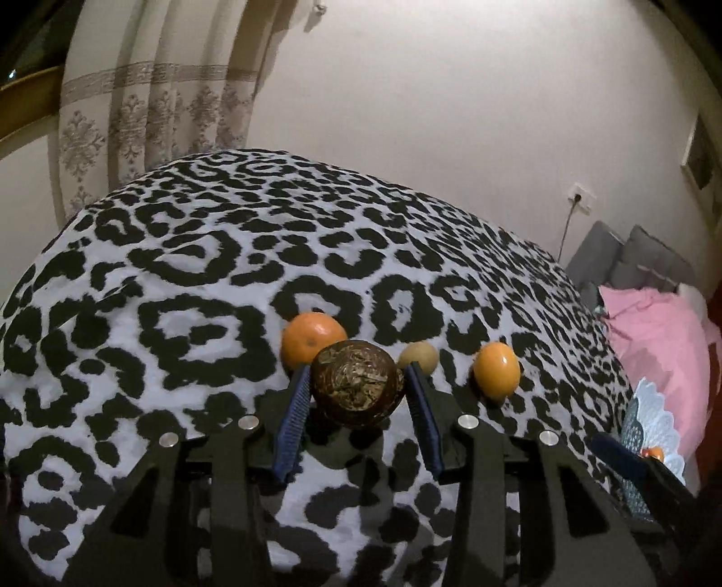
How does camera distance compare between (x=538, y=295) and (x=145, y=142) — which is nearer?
(x=538, y=295)

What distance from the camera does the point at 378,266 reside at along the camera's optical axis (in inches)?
10.04

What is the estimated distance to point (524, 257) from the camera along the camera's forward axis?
17.08 inches

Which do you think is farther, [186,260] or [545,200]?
[545,200]

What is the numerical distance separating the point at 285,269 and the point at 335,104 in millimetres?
1002

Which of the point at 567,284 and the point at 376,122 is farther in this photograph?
the point at 376,122

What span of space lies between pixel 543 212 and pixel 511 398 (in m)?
1.231

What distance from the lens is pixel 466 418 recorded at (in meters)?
0.077

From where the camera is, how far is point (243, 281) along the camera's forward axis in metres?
0.196

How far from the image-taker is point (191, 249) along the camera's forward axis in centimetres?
19.4

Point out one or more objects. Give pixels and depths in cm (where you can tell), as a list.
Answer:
- socket [586, 196]: 94.5 cm
- plain pale wall [451, 112]: 86.6 cm
- patterned curtain [149, 112]

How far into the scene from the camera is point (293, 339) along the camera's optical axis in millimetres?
150

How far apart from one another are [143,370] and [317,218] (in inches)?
8.92

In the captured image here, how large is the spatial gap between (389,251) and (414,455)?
0.651 feet

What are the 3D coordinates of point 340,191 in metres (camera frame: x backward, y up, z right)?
(-0.357, 0.144, -0.024)

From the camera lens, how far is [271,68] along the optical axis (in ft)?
2.621

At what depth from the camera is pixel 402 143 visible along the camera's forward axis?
97.4 centimetres

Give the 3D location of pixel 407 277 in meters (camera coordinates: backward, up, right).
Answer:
(-0.256, 0.019, 0.047)
